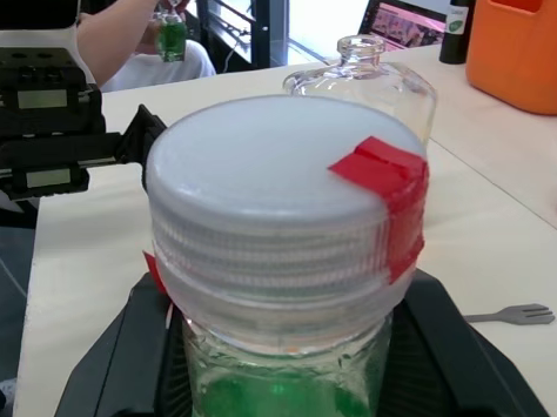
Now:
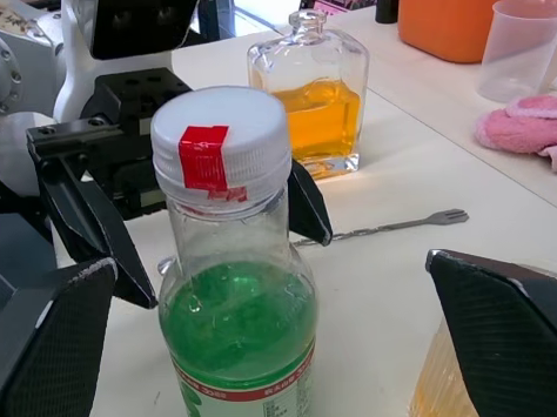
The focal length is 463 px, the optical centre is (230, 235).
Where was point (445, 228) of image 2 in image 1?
[521, 328]
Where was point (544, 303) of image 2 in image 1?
on the gripper
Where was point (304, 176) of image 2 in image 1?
hidden
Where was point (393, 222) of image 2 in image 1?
hidden
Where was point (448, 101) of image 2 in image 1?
[525, 159]
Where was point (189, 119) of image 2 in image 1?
moved
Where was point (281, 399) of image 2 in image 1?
out of view
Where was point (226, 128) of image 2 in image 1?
moved
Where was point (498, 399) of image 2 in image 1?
on the gripper
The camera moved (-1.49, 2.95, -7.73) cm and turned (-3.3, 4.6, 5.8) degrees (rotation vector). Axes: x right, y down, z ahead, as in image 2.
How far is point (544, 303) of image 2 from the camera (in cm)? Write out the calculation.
In image 1: it moves with the camera, so can't triangulate
Depth ≈ 6.8 cm
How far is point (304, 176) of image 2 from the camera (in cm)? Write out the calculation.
In image 1: hidden, so can't triangulate
Depth ≈ 18.9 cm
